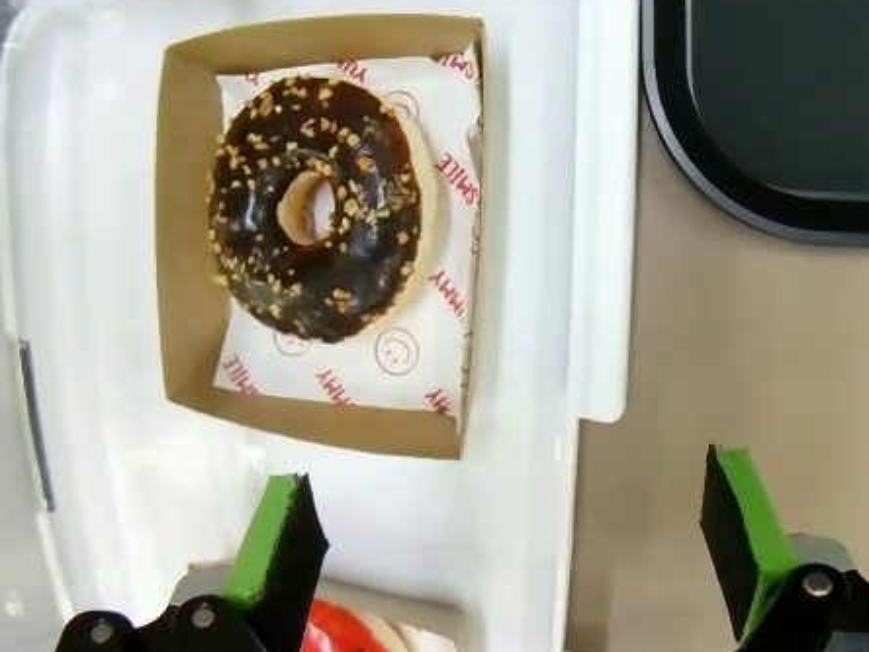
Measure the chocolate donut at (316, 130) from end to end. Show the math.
Real size ≈ 8.8 cm
Edge pixels: (303, 336), (340, 80)
Apparent size = √((340 − 303)² + (336 − 80)²) = 259 px
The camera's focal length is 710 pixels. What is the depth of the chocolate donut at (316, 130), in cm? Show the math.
Depth = focal length × real size ÷ apparent size = 710 × 8.8 ÷ 259 = 24.1 cm
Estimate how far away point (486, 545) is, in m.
0.266
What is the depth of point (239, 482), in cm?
30.3
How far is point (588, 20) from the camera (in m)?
0.212
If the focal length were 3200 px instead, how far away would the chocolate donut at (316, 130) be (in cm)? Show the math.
Depth = focal length × real size ÷ apparent size = 3200 × 8.8 ÷ 259 = 108.7 cm
